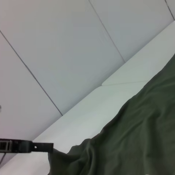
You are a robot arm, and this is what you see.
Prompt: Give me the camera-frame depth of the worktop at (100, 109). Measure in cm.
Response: About 69.1 centimetres.

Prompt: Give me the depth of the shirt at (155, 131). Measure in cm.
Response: About 40.7 centimetres.

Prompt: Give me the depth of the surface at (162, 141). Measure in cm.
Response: About 37.4 centimetres.

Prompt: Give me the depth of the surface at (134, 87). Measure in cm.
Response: About 68.7 centimetres.

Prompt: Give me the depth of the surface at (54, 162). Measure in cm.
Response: About 45.7 centimetres.

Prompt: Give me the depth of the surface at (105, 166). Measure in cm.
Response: About 39.6 centimetres.

